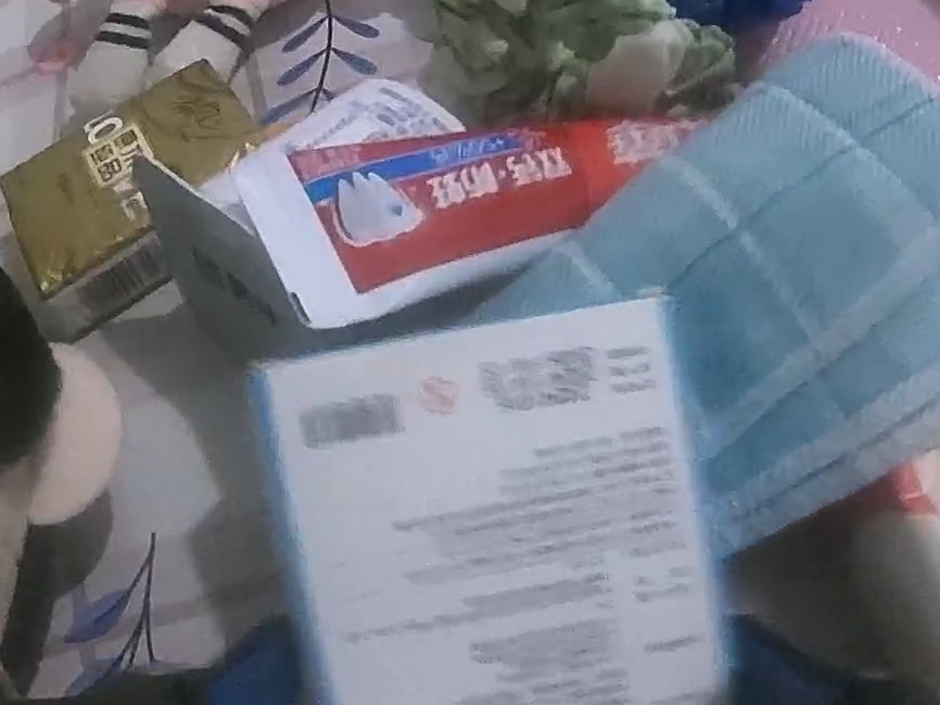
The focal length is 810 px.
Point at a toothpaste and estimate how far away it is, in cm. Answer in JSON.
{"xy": [480, 199], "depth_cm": 15.5}
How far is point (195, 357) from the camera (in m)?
0.211
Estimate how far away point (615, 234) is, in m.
0.149
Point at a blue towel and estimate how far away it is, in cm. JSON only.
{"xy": [829, 307], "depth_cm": 13.3}
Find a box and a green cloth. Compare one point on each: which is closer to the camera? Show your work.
Box: at (491, 568), depth ≈ 12.4 cm
Green cloth: at (558, 14), depth ≈ 17.1 cm
Depths: 12.4 < 17.1
Closer to the camera: box
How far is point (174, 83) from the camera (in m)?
0.225
